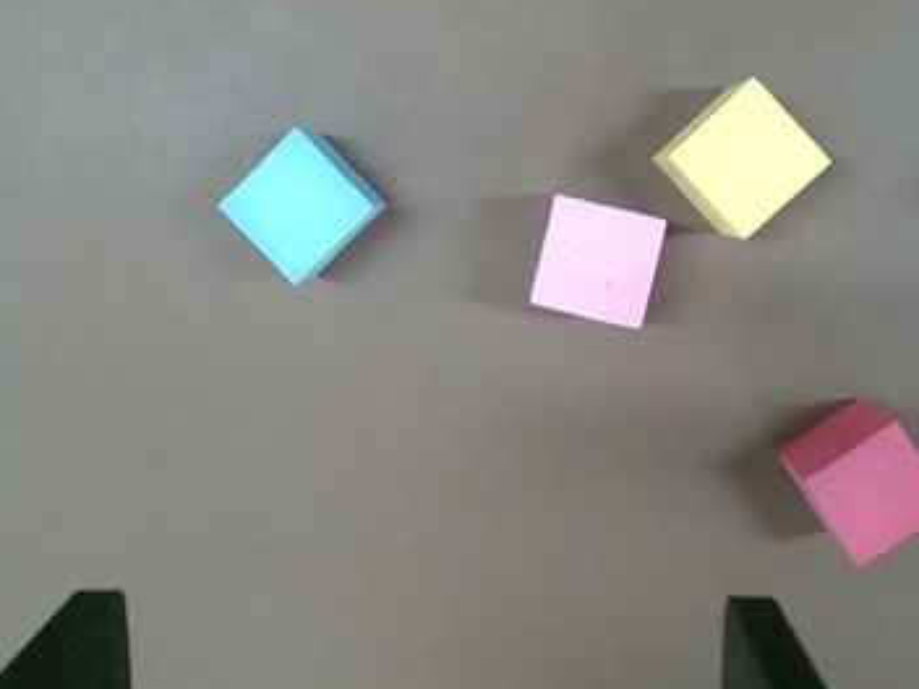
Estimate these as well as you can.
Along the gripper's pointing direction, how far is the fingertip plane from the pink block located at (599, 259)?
About 37.5 cm
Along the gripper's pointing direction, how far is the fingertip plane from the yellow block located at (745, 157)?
About 37.2 cm
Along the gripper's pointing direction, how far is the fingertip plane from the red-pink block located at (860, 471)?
About 37.5 cm
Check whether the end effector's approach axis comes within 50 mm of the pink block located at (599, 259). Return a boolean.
False
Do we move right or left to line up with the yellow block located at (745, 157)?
Right
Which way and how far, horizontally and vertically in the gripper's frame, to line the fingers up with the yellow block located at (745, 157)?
Right: 14.3 cm, up: 8.9 cm
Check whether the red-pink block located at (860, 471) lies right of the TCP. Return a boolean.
True
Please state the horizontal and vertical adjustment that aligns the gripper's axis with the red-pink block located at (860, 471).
Right: 21.0 cm, down: 7.8 cm
